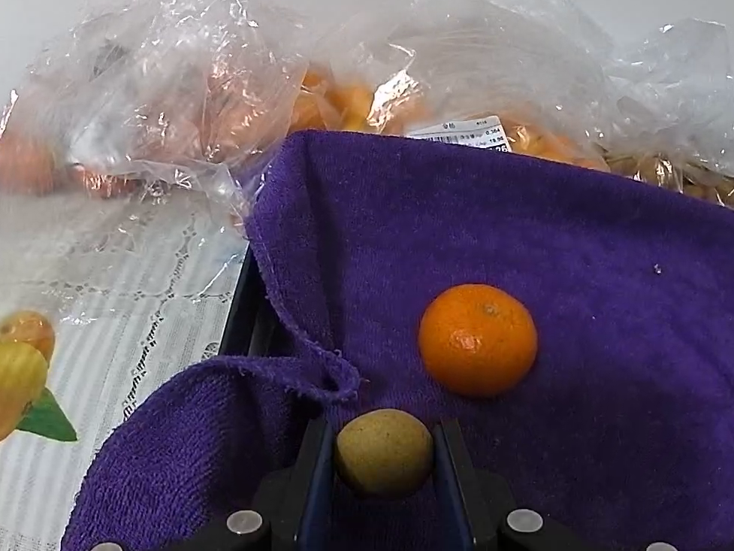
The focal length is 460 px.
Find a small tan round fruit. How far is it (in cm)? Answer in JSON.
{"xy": [383, 453], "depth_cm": 10.4}
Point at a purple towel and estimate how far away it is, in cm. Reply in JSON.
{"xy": [614, 262], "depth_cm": 22.4}
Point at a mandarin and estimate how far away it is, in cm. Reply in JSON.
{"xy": [477, 339], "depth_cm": 14.2}
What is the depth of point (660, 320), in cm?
19.7
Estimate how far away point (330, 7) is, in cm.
25.8
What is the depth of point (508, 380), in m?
0.146
